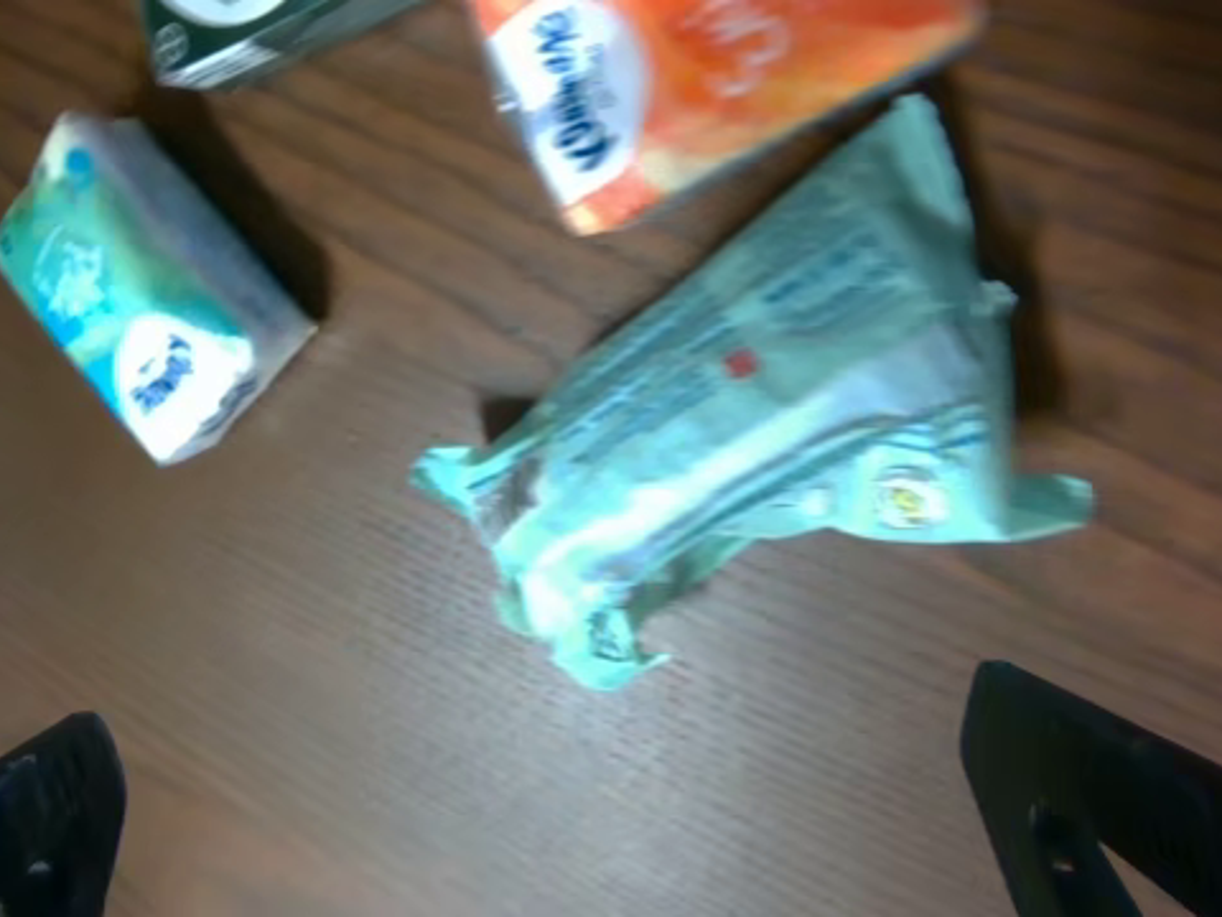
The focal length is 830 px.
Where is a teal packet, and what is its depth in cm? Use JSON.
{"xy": [790, 408], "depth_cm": 14.1}
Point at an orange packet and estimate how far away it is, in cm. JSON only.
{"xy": [655, 87], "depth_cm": 14.1}
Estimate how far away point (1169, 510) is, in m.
0.16
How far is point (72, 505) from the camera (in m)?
0.27
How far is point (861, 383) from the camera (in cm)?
13.5
